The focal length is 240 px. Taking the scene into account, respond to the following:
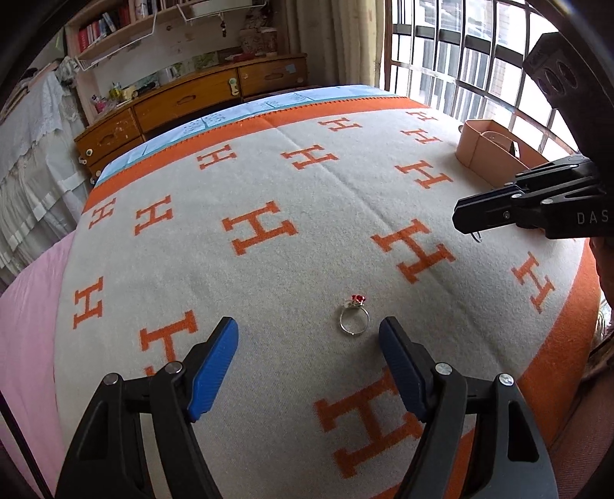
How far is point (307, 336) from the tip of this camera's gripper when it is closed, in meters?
0.010

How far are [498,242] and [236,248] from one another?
0.213m

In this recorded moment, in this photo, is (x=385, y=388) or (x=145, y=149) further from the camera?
(x=145, y=149)

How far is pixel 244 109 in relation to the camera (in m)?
0.382

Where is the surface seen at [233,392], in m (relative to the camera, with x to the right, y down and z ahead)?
(-0.037, 0.069, 0.105)

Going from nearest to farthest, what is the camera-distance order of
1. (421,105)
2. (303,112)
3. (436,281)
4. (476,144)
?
(436,281) → (476,144) → (303,112) → (421,105)

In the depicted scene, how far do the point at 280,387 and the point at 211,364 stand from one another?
0.041m

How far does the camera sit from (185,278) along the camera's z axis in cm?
14.9

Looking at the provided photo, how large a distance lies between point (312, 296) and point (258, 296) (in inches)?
1.26

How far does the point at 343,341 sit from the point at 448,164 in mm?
235

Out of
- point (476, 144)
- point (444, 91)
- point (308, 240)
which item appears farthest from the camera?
point (444, 91)

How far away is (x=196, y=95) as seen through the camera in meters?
0.769

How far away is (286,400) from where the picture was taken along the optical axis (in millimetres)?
102

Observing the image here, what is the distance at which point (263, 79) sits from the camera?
0.840m

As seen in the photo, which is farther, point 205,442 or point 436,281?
point 436,281

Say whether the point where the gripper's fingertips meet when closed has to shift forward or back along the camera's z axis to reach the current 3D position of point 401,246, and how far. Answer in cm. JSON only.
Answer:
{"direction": "forward", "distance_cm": 2.3}

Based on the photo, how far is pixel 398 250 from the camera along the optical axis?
0.499ft

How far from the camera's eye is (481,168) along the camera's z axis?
201 millimetres

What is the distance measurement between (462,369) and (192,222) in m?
0.223

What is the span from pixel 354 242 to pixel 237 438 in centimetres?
13.9

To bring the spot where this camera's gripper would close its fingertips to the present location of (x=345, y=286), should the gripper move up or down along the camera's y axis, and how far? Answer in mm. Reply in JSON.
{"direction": "up", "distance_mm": 19}

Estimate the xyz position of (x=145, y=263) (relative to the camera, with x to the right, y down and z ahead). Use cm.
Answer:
(-13.1, 0.3, 16.1)

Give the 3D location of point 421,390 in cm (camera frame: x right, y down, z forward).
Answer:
(4.0, 4.5, 6.5)

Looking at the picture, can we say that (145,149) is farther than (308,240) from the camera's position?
Yes

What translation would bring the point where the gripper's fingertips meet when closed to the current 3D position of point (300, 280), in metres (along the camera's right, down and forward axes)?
(-0.003, -0.023, 0.013)

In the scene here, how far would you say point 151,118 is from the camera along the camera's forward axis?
0.739 metres

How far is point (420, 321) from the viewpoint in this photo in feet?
0.398
